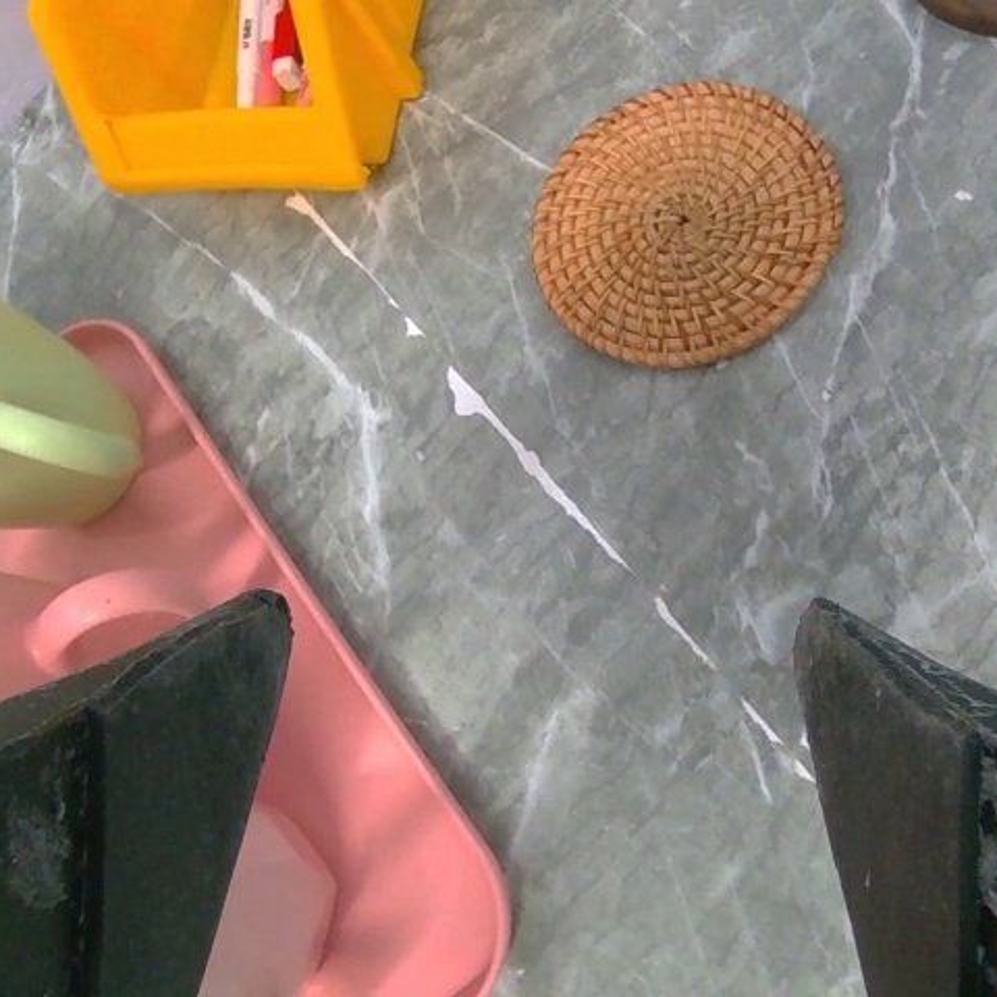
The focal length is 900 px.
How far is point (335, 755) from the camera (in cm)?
30.0
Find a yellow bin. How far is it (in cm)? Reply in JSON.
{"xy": [138, 57], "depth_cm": 35.5}
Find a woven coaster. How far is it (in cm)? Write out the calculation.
Pixel: (688, 219)
Edges: (574, 335), (796, 114)
Apparent size = √((796 - 574)² + (335 - 114)²) = 313 px
Real size ≈ 10.7 cm
Depth = focal length · real size / apparent size = 900 · 10.7 / 313 = 30.8 cm
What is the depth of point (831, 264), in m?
0.294
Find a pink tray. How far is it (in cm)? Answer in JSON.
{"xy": [418, 923], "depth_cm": 28.0}
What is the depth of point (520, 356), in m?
0.319
